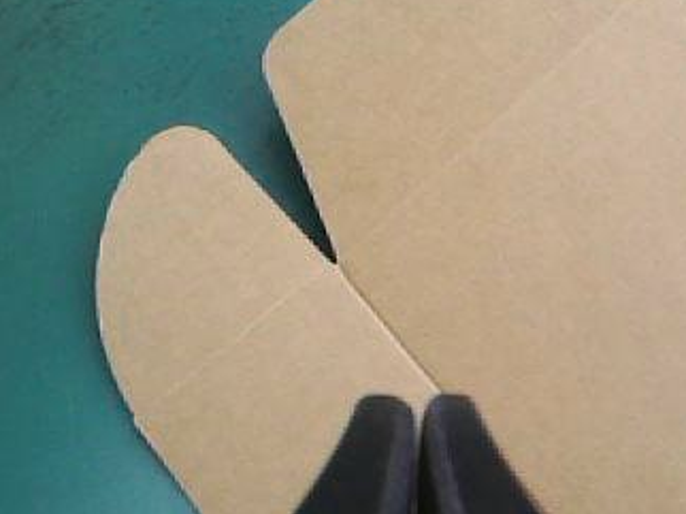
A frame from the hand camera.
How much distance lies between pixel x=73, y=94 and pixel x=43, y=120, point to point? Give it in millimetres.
18 millimetres
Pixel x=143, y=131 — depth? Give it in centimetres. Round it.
47 centimetres
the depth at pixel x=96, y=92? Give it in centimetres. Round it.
48 centimetres
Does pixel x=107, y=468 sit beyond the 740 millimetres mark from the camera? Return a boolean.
false
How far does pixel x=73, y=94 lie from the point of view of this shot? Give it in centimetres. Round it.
48 centimetres
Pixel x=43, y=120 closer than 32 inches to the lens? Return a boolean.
true
